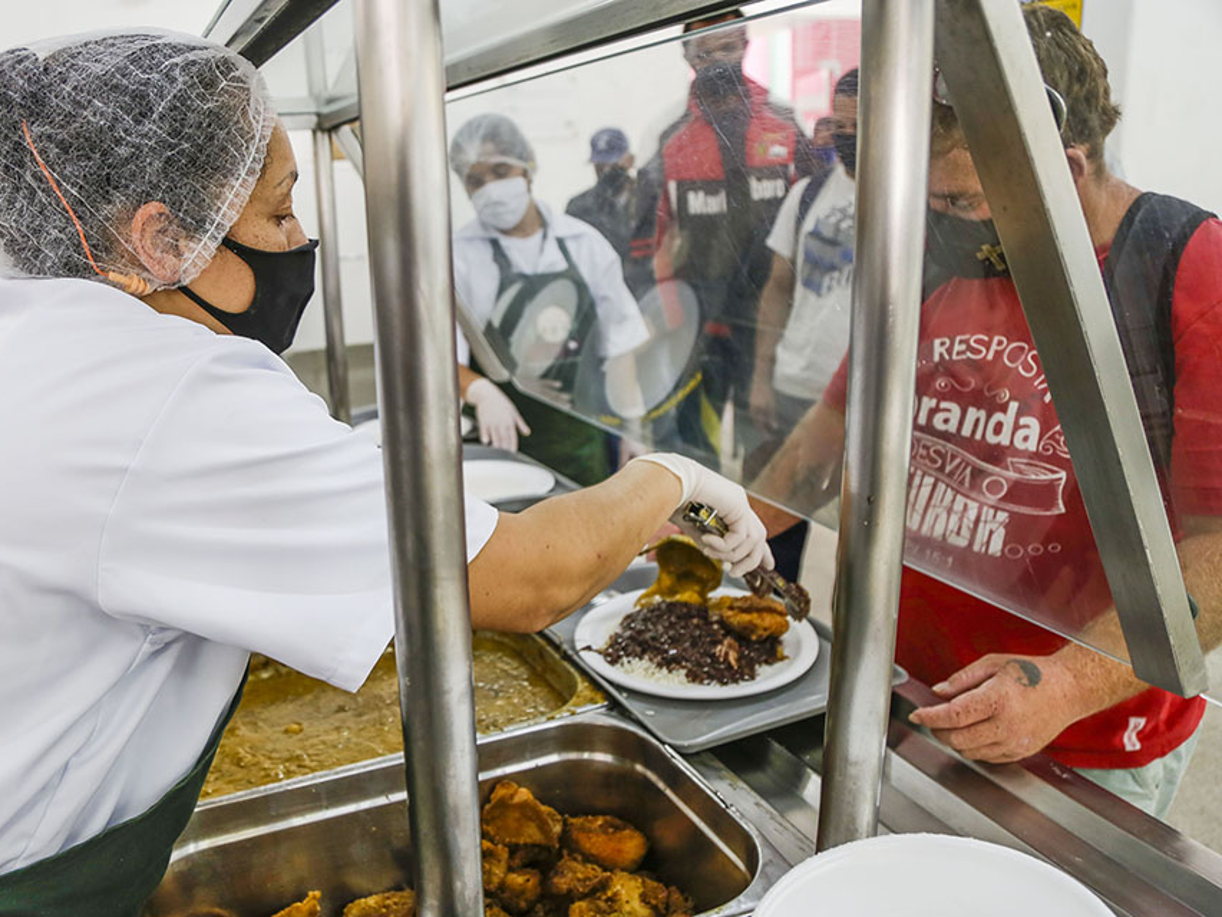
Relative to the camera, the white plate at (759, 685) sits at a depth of 126.8 cm.
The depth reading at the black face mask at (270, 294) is 106.6 cm.
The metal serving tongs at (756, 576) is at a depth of 134.5 cm.
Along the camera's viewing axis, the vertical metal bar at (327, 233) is 209.9 cm out.
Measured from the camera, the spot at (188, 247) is 101.6 cm away.
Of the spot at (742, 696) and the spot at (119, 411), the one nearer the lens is the spot at (119, 411).
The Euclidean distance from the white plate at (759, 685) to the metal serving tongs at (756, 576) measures 12.9 cm.
